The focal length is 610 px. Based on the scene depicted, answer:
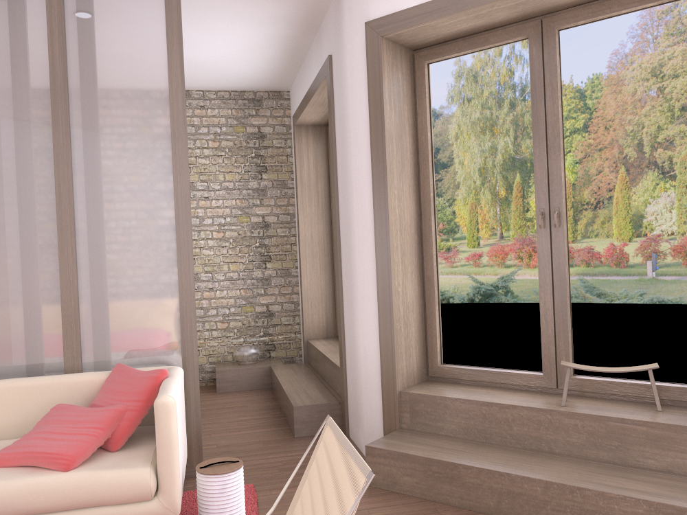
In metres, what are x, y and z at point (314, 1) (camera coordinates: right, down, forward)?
(-0.21, -1.88, 4.46)

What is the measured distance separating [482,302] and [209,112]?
13.4ft

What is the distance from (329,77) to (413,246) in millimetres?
1477

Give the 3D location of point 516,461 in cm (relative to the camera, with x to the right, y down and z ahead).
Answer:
(92, 108, 323)

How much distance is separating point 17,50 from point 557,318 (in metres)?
3.66

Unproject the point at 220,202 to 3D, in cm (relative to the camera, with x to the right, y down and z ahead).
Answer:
(-135, -61, 671)

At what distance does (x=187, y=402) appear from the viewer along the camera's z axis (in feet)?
12.7

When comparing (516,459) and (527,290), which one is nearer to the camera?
(516,459)

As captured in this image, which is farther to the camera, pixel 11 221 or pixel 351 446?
pixel 11 221

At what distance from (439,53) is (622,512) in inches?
114

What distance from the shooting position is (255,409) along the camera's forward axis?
554 cm

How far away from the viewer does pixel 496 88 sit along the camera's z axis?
3.85m

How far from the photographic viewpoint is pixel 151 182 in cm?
385

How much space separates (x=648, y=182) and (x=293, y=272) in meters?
4.23

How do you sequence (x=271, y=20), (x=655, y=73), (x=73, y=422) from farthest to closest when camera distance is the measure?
(x=271, y=20), (x=655, y=73), (x=73, y=422)

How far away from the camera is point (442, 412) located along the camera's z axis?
375cm

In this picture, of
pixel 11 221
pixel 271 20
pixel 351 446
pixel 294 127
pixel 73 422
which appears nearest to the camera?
pixel 351 446

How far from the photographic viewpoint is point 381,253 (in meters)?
3.95

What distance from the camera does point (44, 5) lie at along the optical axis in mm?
3761

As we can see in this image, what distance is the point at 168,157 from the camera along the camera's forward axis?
3.87 meters

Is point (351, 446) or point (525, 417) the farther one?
point (525, 417)

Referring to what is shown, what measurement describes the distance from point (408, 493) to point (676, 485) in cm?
136

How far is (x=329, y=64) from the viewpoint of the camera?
4.57 metres
